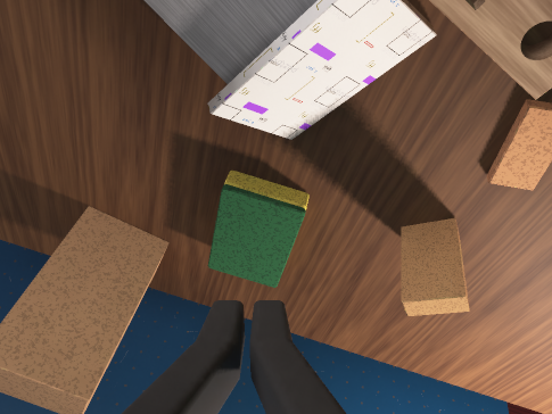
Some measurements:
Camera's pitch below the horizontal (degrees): 47°
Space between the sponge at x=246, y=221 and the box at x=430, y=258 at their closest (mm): 75 millimetres
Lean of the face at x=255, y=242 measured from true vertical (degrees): 90°
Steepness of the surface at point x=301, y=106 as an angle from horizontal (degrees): 38°
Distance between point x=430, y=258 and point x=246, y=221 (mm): 137 millimetres
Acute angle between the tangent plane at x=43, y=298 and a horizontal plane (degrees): 90°
